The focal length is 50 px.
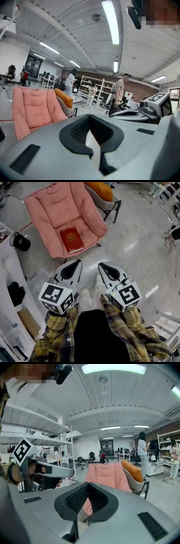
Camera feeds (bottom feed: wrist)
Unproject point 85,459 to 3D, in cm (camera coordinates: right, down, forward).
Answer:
(-39.8, 50.5, 518.7)

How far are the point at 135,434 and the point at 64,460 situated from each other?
21.999 feet

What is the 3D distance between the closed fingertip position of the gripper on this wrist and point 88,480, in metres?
0.772

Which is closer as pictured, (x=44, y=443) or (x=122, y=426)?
(x=44, y=443)

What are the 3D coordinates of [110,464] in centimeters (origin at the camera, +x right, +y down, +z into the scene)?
(38.5, 19.3, 94.9)

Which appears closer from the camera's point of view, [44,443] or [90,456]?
[44,443]

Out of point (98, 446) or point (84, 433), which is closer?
point (84, 433)

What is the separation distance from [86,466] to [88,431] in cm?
281.4

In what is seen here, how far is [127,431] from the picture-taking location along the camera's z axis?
4.315 meters

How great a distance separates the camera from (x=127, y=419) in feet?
8.476

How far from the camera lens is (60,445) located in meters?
1.627

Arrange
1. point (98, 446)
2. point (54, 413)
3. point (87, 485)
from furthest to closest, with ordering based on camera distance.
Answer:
point (98, 446)
point (54, 413)
point (87, 485)

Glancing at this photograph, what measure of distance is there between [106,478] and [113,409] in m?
2.470

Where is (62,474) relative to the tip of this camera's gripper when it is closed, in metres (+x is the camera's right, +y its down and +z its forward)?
(-0.056, -0.005, 0.010)

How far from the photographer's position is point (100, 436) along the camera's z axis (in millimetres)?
5239

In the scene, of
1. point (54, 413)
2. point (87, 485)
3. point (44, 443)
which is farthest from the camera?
point (54, 413)

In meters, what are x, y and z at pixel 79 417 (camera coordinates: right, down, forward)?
(-0.442, -1.660, 2.099)

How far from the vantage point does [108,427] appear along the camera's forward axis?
9.681ft

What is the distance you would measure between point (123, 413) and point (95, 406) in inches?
60.86

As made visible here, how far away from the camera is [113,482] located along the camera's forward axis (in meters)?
0.776

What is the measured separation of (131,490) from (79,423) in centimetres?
361.5

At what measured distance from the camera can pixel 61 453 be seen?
156.8 cm

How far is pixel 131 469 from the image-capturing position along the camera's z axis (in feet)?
1.960

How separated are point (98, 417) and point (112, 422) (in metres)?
1.207

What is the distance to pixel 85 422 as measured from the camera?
296.2 cm

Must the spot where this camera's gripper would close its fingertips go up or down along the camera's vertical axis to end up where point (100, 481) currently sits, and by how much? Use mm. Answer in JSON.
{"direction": "down", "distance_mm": 427}

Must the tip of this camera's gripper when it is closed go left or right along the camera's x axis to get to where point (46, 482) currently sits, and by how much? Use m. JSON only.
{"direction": "left", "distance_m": 0.122}
